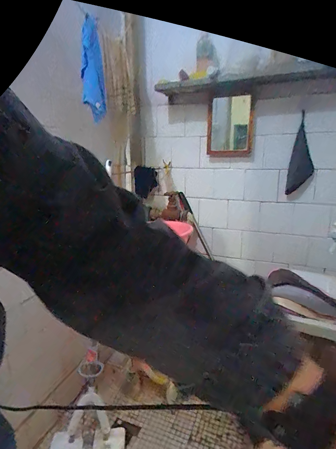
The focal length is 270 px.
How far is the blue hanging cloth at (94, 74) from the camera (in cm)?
95.4
